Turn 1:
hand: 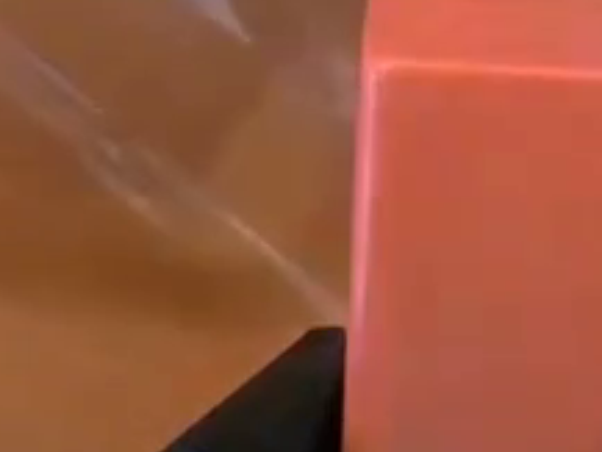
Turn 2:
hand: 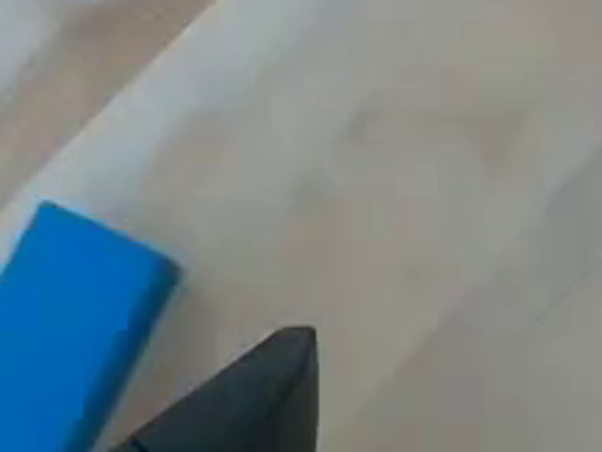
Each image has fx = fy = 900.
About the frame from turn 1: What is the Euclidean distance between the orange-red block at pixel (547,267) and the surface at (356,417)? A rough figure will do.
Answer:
Somewhere around 2 cm.
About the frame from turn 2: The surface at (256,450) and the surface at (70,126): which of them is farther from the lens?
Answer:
the surface at (70,126)
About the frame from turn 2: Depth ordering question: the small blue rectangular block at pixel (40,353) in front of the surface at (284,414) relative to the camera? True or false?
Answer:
false
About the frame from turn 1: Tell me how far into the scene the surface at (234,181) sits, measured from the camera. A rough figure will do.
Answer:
I'd estimate 14 cm.
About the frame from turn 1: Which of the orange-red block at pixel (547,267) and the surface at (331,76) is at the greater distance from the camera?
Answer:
It's the surface at (331,76).
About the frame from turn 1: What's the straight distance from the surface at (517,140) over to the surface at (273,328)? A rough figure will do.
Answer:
I get 8 cm.
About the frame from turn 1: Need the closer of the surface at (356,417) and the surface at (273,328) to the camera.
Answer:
The surface at (356,417) is closest.
